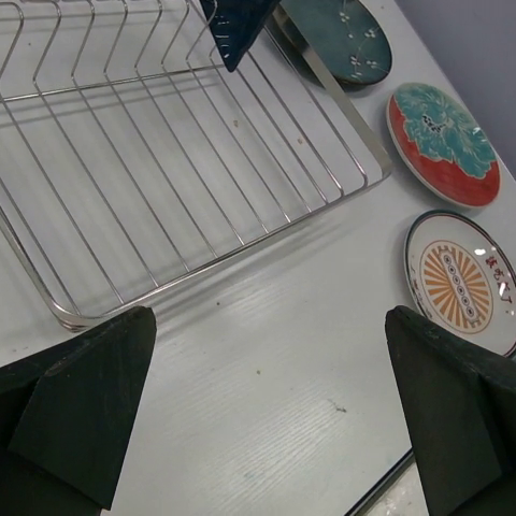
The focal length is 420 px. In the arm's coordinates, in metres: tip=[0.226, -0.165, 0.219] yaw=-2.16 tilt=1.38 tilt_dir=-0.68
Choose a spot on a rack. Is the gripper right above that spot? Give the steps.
Rack: at (129, 163)
Where the gripper would land: (157, 398)
Offset right in the picture ≈ -0.052 m
Offset up in the picture ≈ 0.202 m
Picture right, in the arm's axes = (cos(yaw), sin(yaw)) = (cos(-2.16), sin(-2.16)) = (-0.556, -0.831)
Picture up, in the arm's axes = (-sin(yaw), cos(yaw)) = (0.831, -0.556)
Move = offset right × picture right + offset up × picture up = -0.052 × (-0.556, -0.831) + 0.202 × (0.831, -0.556) = (0.197, -0.069) m
New position = tip + move = (0.226, -0.165) + (0.197, -0.069) = (0.423, -0.234) m
Distance to move = √(0.197² + (-0.069)²) = 0.209 m
Lined up (within 0.02 m)? 0.209 ≥ 0.02, so no
